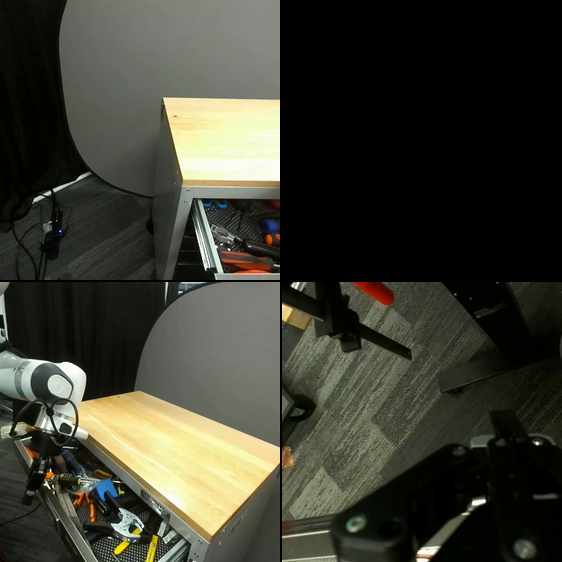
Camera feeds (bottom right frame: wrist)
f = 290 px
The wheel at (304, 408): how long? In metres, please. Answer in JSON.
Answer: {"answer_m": 0.13}
